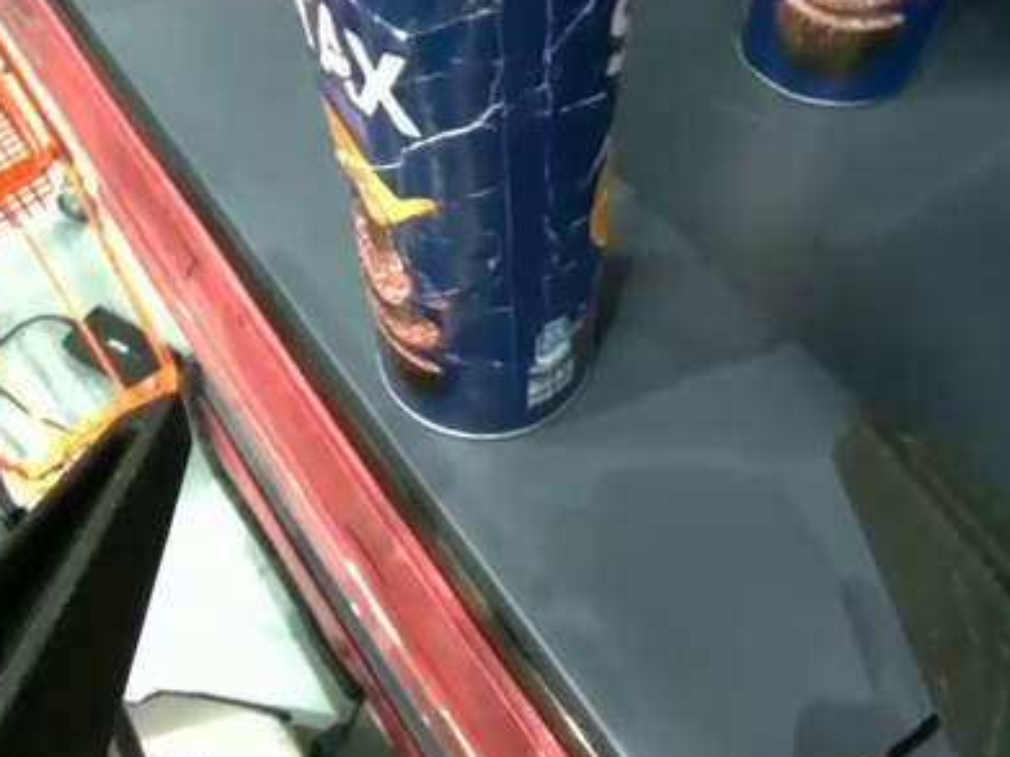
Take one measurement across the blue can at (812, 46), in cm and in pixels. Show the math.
True size ≈ 6.1 cm
Opposite edges: (742, 46), (923, 46)
Size in the image = 923 - 742 = 181 px
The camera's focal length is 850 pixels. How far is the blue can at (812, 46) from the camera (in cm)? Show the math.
Depth = focal length × true size / size in the image = 850 × 6.1 / 181 = 28.6 cm
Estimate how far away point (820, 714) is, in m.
0.214
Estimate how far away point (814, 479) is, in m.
0.244
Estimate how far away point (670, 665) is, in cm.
22.3
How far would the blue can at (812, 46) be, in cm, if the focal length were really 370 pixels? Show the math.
Depth = focal length × true size / size in the image = 370 × 6.1 / 181 = 12.5 cm
